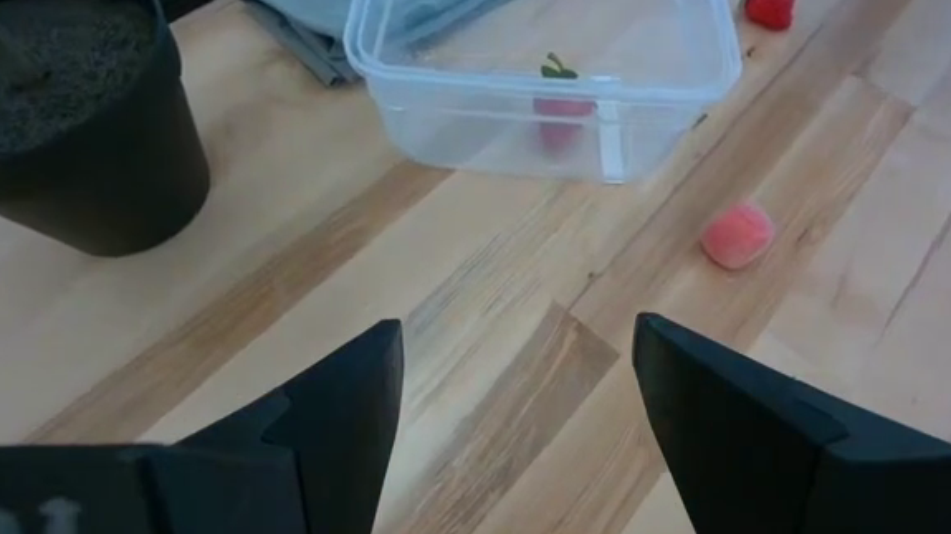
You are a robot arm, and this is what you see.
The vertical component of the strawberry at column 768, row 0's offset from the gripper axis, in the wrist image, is 0.09 metres up.
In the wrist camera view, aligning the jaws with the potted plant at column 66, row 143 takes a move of 0.16 metres to the left and 0.02 metres up.
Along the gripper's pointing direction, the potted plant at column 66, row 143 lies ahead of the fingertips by 0.10 metres.
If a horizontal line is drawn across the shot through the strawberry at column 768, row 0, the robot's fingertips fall below it.
